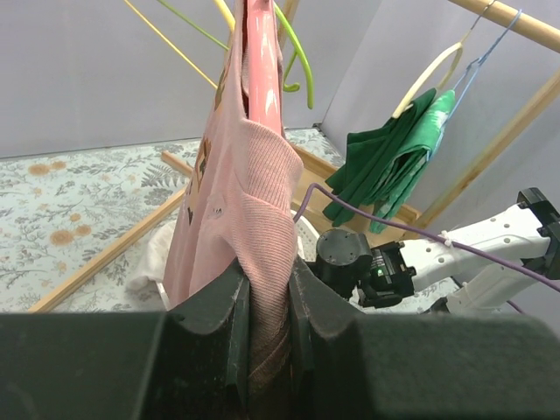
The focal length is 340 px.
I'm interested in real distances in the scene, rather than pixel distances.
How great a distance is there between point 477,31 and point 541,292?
643 mm

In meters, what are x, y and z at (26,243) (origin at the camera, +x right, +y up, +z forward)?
(-0.466, -0.058, 0.641)

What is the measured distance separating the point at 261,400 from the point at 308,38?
1.045 meters

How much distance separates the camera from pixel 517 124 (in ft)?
2.183

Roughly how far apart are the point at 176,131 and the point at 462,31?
796 millimetres

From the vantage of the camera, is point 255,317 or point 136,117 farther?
point 136,117

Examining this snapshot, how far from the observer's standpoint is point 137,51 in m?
0.764

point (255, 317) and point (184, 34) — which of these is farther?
point (184, 34)

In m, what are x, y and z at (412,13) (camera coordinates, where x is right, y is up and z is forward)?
(0.385, 0.551, 0.937)

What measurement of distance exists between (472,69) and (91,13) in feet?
2.781

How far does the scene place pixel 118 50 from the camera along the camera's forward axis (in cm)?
74.2

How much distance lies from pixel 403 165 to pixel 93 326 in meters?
0.746

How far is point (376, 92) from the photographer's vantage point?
3.549ft

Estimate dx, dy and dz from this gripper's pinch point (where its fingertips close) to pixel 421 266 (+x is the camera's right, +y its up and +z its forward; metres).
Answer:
(0.205, -0.055, 0.321)

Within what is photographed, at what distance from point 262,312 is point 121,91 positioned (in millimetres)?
856

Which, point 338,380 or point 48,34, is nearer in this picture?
point 338,380

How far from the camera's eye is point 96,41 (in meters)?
0.706

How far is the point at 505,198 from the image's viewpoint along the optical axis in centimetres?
83.9

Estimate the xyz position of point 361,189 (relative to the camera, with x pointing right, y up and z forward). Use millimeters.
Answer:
(195, 52, 756)

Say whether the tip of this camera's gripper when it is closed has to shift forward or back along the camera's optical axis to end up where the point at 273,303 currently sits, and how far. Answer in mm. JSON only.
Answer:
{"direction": "back", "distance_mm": 47}

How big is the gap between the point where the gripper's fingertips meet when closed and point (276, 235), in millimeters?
44

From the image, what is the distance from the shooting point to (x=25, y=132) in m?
0.762

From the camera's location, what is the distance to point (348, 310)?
8.1 cm

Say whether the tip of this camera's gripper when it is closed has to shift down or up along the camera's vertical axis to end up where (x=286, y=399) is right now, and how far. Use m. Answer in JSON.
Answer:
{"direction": "down", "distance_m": 0.038}

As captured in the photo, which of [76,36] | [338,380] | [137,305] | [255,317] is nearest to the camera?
[338,380]

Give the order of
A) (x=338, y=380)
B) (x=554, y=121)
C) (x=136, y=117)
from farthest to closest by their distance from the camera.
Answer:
(x=136, y=117) → (x=554, y=121) → (x=338, y=380)

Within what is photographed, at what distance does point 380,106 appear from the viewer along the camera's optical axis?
1.084m
